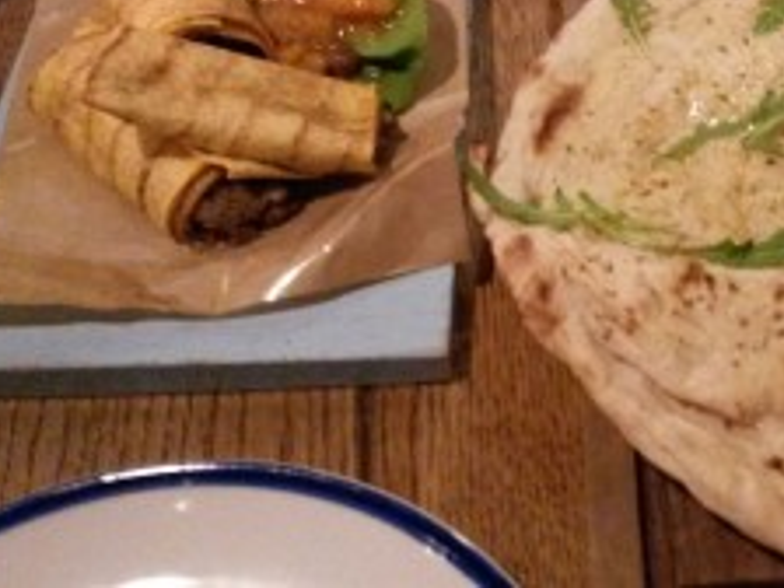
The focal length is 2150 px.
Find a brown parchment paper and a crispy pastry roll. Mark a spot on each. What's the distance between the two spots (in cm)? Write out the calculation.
Brown parchment paper: at (337, 229), depth ≈ 73.0 cm
Crispy pastry roll: at (236, 103), depth ≈ 73.9 cm
Difference in the image plane ≈ 5.6 cm
Depth difference = 73.9 - 73.0 = 0.9 cm
Distance = sqrt(difference in the image plane^2 + depth difference^2) = sqrt(5.6^2 + 0.9^2) = 5.7 cm
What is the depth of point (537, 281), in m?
0.713
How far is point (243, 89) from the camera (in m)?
0.746
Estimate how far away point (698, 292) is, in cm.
70.5
